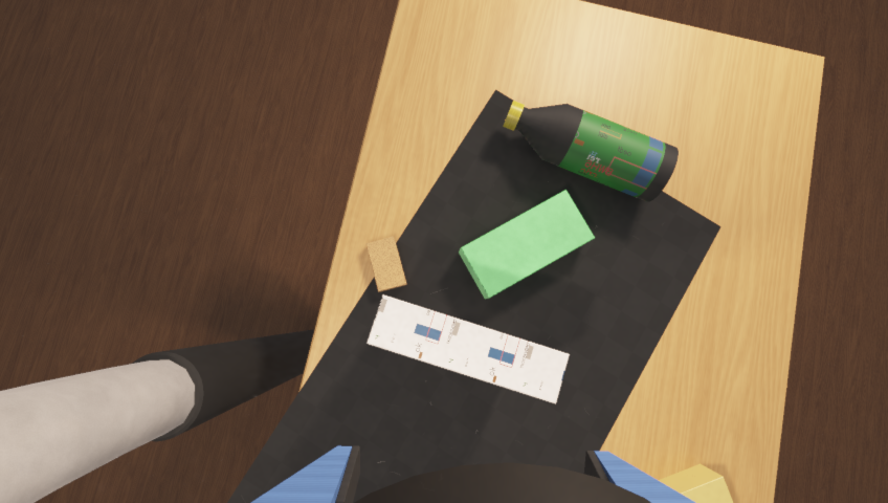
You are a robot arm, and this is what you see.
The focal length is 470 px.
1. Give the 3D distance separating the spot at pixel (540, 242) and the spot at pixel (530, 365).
Approx. 19.5 cm.
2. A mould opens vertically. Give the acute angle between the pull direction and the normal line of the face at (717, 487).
Approx. 0°.
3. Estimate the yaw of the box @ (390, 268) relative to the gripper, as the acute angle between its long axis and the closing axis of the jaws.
Approx. 73°.
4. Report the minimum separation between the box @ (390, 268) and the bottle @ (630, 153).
Approx. 17.3 cm.
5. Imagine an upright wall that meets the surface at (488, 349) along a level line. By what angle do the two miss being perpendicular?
Approx. 0°.
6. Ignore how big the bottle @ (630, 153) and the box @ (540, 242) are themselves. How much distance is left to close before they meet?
Approx. 2.6 cm.
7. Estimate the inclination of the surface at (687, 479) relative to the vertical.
Approx. 0°.
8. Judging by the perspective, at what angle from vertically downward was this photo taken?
Approx. 8°.
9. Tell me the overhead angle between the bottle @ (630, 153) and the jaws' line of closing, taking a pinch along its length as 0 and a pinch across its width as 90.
Approx. 21°.
